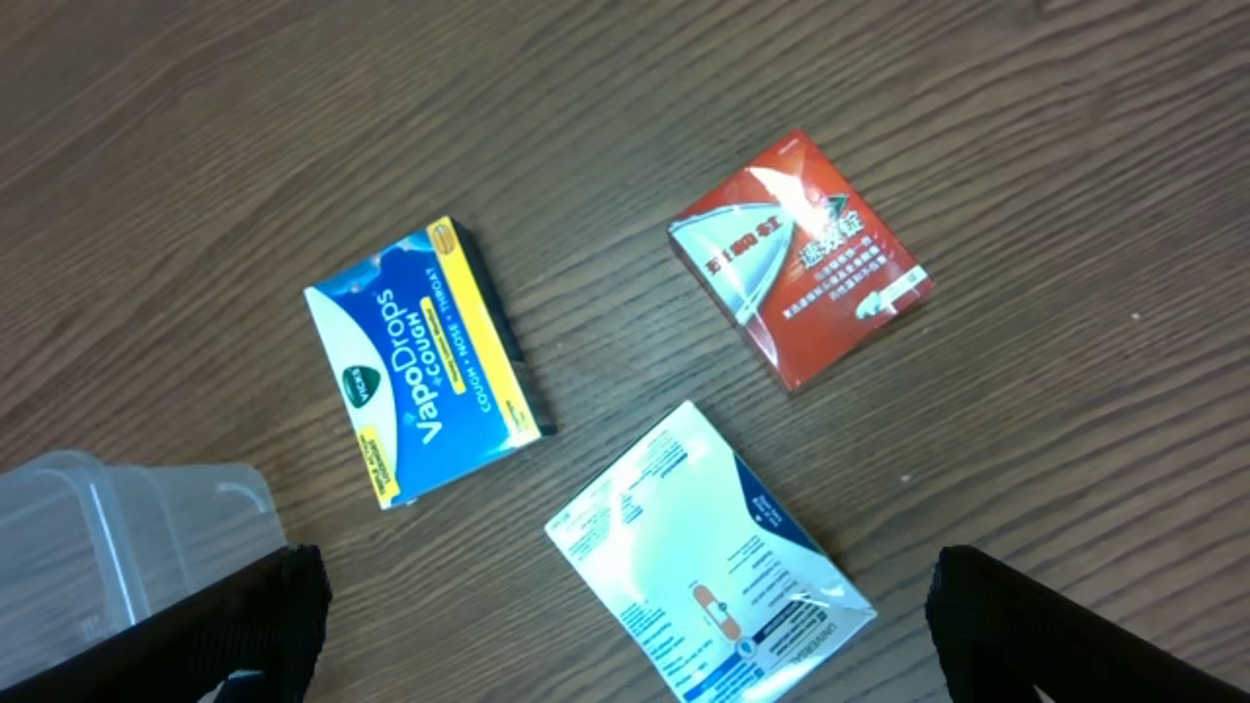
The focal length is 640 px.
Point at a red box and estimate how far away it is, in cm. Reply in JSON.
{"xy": [795, 256], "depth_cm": 25.9}
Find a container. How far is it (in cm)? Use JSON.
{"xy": [124, 536], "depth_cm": 22.7}
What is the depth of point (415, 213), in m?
0.33
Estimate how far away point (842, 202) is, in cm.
25.8
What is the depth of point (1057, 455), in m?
0.26
